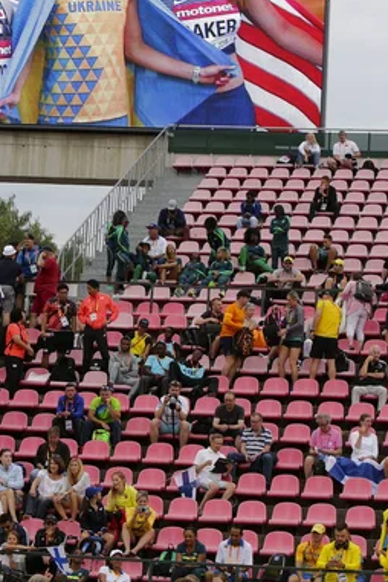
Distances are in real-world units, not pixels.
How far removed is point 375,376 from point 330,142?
11939 mm

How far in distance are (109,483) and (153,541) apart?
1469 mm

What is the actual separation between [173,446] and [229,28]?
1380 cm

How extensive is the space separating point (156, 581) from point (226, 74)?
18309 millimetres

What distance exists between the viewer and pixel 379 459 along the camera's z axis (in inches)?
895

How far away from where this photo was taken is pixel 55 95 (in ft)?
117

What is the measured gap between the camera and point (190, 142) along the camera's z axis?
35435 mm

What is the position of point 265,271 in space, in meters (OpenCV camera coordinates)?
(1.13, -0.31, 29.09)

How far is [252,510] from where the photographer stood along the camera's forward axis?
2179 centimetres

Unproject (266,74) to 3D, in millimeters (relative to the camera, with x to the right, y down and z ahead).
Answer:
(1399, -4184, 35386)

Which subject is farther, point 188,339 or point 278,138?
point 278,138

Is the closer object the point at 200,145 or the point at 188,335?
the point at 188,335

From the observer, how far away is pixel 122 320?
27491 mm

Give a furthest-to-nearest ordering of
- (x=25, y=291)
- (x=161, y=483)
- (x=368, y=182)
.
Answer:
(x=368, y=182)
(x=25, y=291)
(x=161, y=483)

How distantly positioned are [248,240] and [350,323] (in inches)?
171

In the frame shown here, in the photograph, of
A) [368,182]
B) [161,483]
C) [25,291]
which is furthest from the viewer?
[368,182]

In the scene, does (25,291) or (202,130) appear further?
(202,130)

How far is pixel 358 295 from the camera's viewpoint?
83.8ft

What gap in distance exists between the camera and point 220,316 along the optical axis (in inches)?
1024

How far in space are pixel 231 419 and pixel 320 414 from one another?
3.97 feet

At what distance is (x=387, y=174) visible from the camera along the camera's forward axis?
3357 centimetres

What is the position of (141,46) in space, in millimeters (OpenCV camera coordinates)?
(-1022, -4739, 35548)

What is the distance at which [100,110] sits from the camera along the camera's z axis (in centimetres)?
3560
